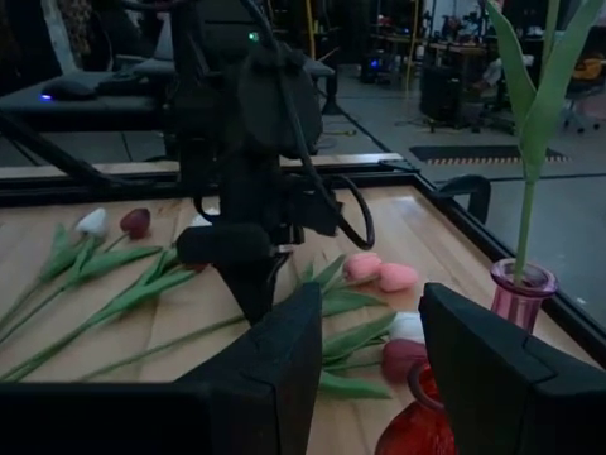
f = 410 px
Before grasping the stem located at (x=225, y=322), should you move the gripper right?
no
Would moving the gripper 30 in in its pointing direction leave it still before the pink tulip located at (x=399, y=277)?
no
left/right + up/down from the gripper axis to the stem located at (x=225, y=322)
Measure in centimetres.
left: 12 cm, down: 16 cm
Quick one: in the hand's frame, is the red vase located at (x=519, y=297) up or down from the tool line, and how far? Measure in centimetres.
down: 5 cm
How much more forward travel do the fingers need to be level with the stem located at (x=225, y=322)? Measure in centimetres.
about 23 cm
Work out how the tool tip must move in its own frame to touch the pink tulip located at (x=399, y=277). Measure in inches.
right: 2 in, down: 6 in, forward: 11 in
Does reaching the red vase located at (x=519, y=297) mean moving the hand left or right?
right
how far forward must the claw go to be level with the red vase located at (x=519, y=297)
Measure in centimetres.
about 8 cm
